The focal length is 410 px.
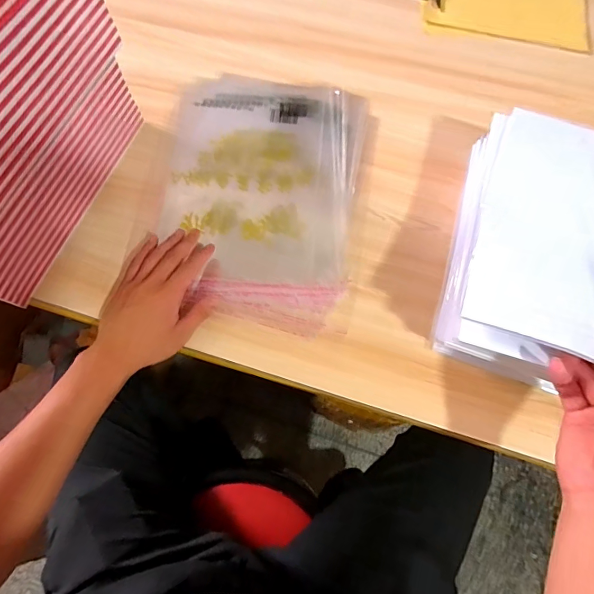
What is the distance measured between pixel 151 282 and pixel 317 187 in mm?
240

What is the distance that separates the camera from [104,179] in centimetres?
50.5

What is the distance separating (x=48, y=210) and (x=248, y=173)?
9.24 inches

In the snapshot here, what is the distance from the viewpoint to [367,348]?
0.451 m

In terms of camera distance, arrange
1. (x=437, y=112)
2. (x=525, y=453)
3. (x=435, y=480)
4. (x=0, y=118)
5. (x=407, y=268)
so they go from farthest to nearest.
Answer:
(x=437, y=112), (x=435, y=480), (x=407, y=268), (x=525, y=453), (x=0, y=118)

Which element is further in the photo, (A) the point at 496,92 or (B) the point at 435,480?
(A) the point at 496,92

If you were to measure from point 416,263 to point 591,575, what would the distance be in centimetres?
30.4

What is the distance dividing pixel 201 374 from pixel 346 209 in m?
0.785

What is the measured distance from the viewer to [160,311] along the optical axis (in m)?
0.411

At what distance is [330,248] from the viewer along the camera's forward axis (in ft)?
1.598

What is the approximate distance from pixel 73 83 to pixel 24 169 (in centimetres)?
10.6

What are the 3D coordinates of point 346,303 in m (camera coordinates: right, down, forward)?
(0.055, 0.007, 0.461)

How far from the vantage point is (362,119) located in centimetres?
57.2

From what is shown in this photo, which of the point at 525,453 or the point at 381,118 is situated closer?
the point at 525,453

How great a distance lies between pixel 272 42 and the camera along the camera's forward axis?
2.167 feet

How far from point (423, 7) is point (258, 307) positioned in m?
0.597

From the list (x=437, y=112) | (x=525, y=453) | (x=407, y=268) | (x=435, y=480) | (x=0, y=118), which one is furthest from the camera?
(x=437, y=112)

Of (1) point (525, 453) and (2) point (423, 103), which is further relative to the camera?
(2) point (423, 103)

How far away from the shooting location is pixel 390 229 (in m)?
0.505

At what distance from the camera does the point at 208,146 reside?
1.754 ft

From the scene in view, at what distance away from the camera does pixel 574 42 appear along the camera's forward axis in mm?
650

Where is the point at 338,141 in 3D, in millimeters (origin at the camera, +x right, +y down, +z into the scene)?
(57, -213, 554)

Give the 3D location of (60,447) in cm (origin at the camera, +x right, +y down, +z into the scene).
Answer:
(-20.8, 13.2, 36.2)
